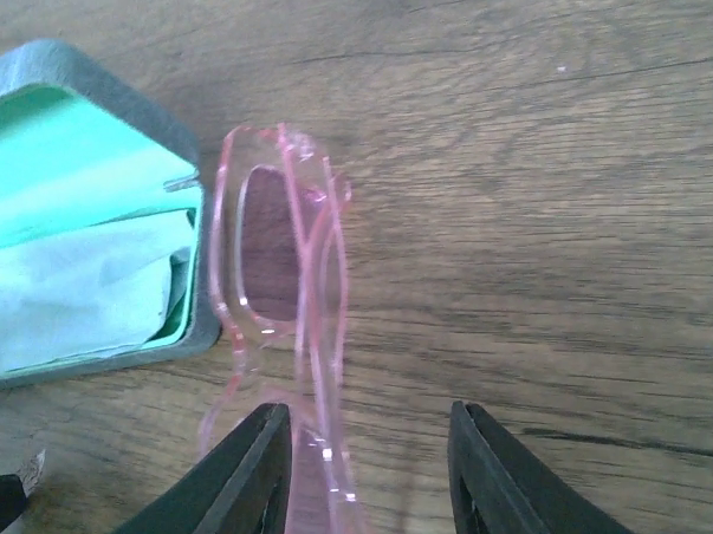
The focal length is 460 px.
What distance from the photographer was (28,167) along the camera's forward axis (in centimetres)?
17.2

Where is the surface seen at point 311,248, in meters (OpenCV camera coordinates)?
(-0.016, -0.006, 0.161)

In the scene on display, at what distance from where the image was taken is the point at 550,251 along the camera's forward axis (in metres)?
0.136

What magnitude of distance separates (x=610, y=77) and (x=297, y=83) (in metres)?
0.123

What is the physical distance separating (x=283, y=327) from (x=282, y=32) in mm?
143

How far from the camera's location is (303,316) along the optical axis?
15.9 centimetres

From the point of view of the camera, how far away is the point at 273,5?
0.226m

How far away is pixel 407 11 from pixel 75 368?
0.196 meters

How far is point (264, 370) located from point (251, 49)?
155mm

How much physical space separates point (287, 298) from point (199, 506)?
111 mm

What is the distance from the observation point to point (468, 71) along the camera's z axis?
168mm

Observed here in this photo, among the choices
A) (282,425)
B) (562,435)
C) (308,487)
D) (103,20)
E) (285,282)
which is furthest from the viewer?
(103,20)

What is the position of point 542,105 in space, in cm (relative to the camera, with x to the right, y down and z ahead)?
(6.2, -5.4, 15.2)

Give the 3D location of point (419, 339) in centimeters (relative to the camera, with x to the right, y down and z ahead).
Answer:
(1.9, 2.3, 14.3)

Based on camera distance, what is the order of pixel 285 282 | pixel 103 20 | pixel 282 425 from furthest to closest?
pixel 103 20, pixel 285 282, pixel 282 425

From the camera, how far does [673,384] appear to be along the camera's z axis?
0.114 m

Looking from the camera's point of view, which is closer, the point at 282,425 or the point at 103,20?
the point at 282,425

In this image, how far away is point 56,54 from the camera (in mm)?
124

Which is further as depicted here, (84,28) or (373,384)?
(84,28)

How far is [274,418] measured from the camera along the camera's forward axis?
84 mm

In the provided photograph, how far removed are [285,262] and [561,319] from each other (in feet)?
0.316

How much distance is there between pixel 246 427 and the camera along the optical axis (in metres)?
0.080

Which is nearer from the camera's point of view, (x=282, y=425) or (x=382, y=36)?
(x=282, y=425)
